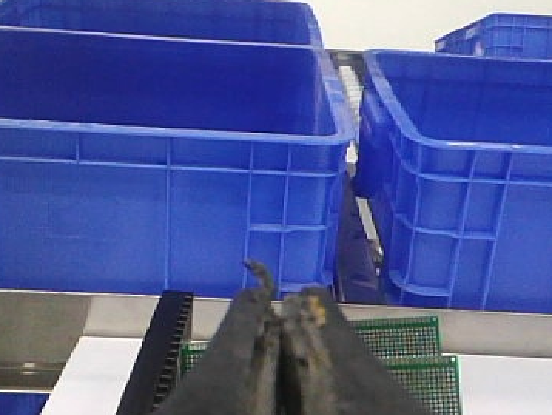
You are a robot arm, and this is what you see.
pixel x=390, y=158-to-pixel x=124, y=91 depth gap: 20.6cm
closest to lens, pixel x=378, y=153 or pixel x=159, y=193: pixel x=159, y=193
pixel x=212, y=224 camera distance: 60.7cm
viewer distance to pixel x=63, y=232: 60.8cm
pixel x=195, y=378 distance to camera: 9.5cm
